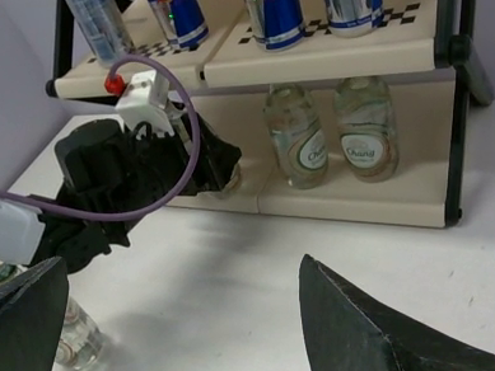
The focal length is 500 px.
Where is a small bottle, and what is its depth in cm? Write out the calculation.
Location: (364, 112)
Edges: (339, 133), (395, 125)
Span in pixels = sqrt((395 - 339)^2 + (133 - 125)^2) = 57 px
Real span: about 6.1 cm
Depth = focal length * real span / span in pixels = 500 * 6.1 / 57 = 53.5 cm
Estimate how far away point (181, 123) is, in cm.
56.1
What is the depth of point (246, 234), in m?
0.665
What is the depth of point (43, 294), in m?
0.128
